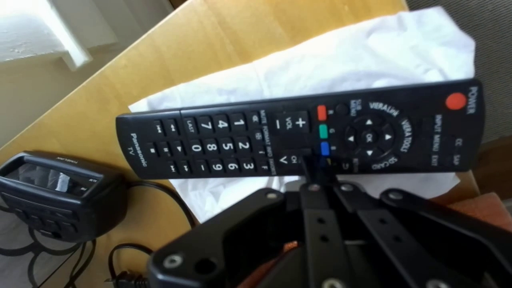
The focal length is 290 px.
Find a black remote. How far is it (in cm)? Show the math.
Position in the image: (299, 132)
Opposite edges: (126, 159), (483, 123)
Size in the image = sqrt((483 - 126)^2 + (159 - 123)^2) = 359 px
Actual size: about 21.2 cm
Distance = focal length * actual size / size in the image = 290 * 21.2 / 359 = 17.1 cm
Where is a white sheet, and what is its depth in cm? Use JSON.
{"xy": [320, 70], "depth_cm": 16.7}
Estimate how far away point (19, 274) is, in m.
0.258
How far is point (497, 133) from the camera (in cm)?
86.0
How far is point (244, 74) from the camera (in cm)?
18.1
